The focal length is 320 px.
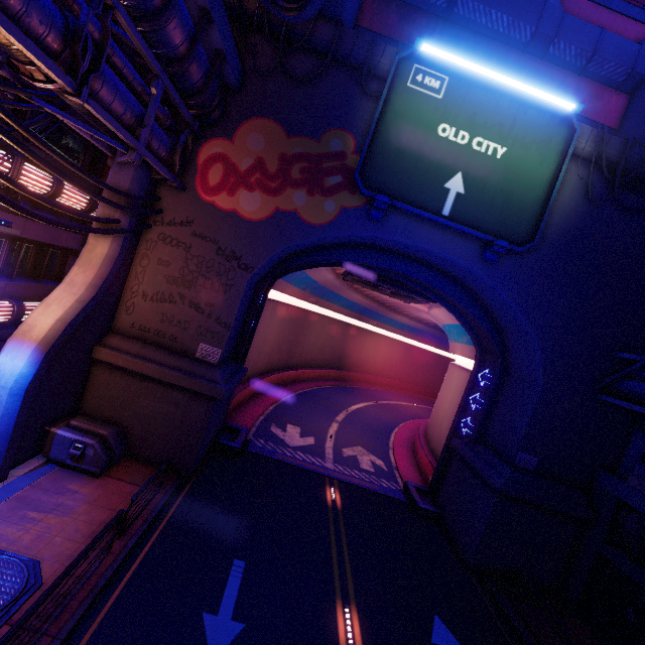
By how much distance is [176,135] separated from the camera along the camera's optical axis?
12.7 m

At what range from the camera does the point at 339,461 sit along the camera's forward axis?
1961 centimetres

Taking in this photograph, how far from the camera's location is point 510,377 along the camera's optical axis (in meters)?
15.9

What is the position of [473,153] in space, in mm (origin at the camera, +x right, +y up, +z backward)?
(5873, 6580, -12570)

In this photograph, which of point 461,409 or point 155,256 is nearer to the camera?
point 155,256

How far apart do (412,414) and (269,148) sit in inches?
1343

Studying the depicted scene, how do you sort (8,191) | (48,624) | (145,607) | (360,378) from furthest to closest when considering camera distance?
(360,378) → (8,191) → (145,607) → (48,624)

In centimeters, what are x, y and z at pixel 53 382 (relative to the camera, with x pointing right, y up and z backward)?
(-905, -202, -1087)

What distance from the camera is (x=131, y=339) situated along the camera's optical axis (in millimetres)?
13062

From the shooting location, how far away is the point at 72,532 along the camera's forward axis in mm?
8969

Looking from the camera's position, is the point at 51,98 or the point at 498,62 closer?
the point at 51,98

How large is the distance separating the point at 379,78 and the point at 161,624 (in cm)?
1878

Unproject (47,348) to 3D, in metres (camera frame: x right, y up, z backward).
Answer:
(-8.32, -0.78, -9.77)

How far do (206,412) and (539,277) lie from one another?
1489 centimetres

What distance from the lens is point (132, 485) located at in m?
11.5

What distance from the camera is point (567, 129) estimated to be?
41.5 feet

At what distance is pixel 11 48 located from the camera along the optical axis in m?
6.18

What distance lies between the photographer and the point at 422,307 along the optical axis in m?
33.1

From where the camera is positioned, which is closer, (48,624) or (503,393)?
(48,624)

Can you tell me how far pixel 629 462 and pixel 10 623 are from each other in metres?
20.8

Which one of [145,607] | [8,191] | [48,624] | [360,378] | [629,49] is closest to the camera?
[48,624]

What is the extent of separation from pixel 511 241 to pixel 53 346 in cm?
1653

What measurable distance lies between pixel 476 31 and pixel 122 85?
1566 centimetres
